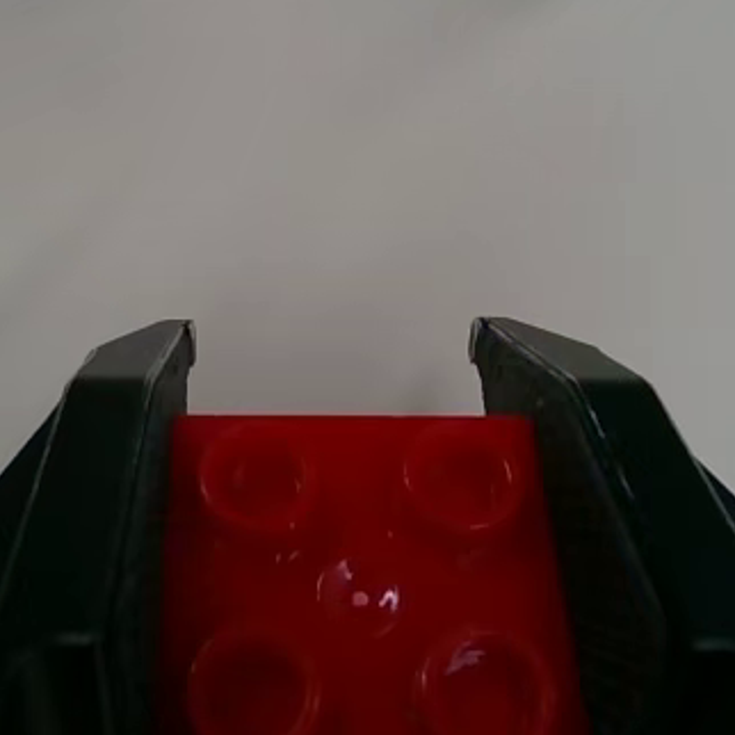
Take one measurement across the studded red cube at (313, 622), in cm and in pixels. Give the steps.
Physical size ~ 3.0 cm
Opposite edges: (164, 621), (565, 624)
Size in the image = sqrt((565 - 164)**2 + (624 - 621)**2) = 401 px
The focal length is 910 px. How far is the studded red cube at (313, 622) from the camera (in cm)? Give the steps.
Distance from the camera = focal length * physical size / size in the image = 910 * 3.0 / 401 = 6.8 cm
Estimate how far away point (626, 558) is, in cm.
6.0
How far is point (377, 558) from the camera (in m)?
0.07
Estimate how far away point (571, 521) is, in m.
0.07
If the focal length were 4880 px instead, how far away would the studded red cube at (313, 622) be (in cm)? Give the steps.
Distance from the camera = focal length * physical size / size in the image = 4880 * 3.0 / 401 = 36.5 cm
